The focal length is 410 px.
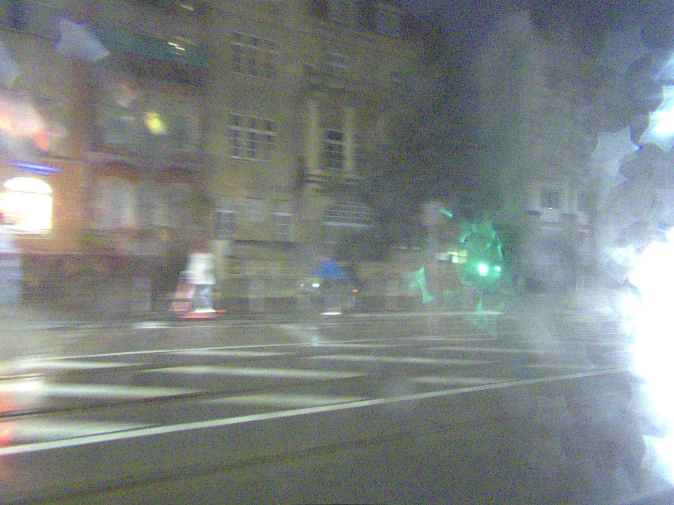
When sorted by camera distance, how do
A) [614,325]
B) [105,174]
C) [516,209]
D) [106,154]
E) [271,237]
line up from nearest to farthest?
[614,325] → [106,154] → [105,174] → [271,237] → [516,209]

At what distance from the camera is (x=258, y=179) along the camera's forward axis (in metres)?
21.1

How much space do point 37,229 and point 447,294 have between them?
17510 mm

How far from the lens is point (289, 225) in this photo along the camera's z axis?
71.7ft

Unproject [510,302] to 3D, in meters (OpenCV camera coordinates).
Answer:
(6.86, 1.91, 16.26)

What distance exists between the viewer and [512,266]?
19279mm

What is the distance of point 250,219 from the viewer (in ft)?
68.7

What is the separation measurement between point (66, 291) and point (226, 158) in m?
9.87

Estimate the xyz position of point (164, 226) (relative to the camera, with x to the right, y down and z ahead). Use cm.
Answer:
(-672, -98, 1630)

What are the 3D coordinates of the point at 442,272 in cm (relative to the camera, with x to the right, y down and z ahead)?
(471, 85, 1832)

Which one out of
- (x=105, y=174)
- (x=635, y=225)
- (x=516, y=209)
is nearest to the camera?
(x=105, y=174)

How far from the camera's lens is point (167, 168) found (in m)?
17.7

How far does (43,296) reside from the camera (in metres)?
12.6

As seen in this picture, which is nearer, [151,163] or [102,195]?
[151,163]

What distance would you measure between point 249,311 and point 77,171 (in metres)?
11.7

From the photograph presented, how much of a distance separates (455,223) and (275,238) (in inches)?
372

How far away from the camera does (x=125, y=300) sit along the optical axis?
503 inches

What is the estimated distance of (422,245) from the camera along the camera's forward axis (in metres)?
21.6

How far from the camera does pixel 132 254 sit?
1693cm

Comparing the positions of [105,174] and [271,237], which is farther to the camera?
[271,237]

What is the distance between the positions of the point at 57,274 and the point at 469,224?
15.6m

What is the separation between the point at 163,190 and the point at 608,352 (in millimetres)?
16389

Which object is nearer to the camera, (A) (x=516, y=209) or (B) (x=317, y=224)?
(B) (x=317, y=224)
